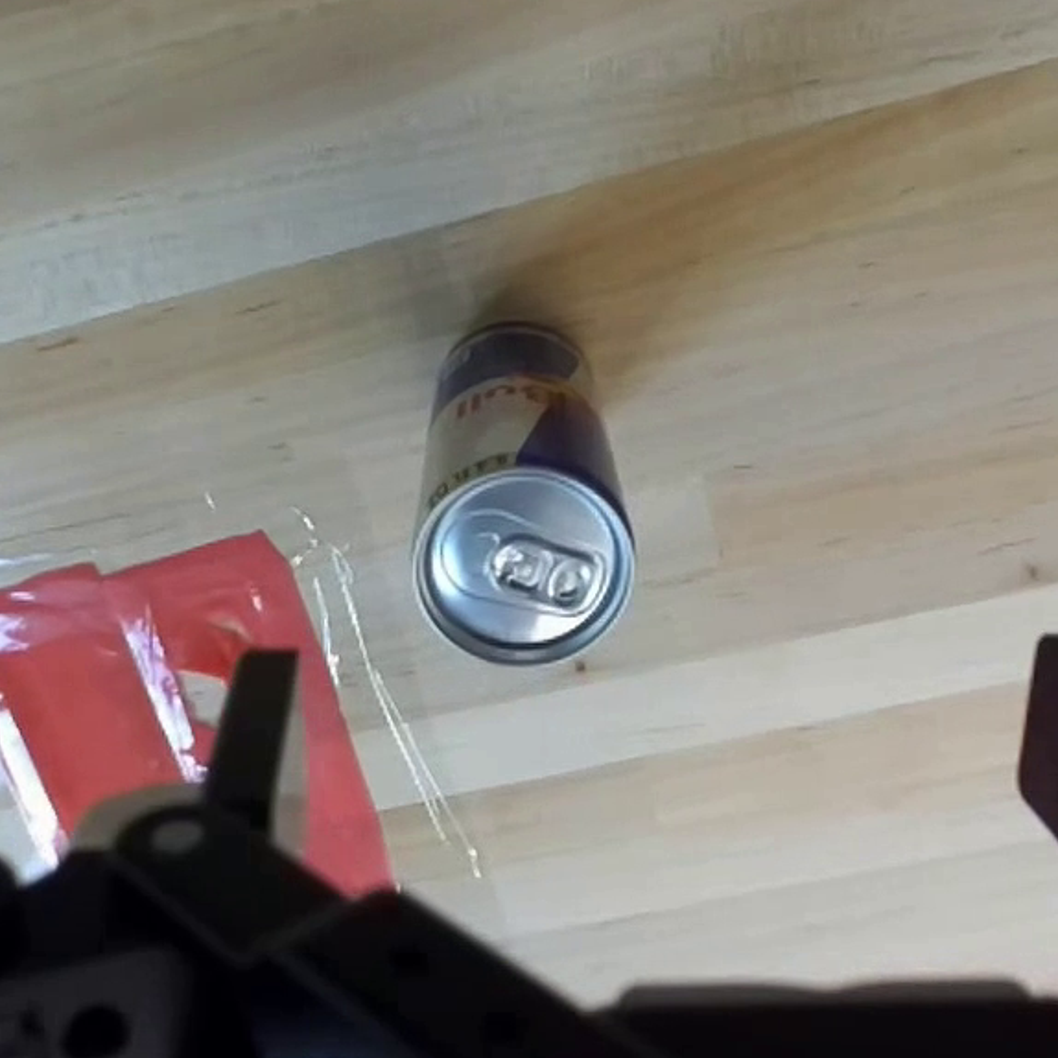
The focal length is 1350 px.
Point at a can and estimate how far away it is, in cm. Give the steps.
Pixel: (524, 542)
Edges: (423, 493), (618, 493)
Apparent span = 618 - 423 = 195 px
Actual span: about 4.5 cm
Depth = focal length * actual span / apparent span = 1350 * 4.5 / 195 = 31.2 cm
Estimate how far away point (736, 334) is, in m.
0.423
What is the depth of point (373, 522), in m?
0.456
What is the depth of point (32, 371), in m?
0.442
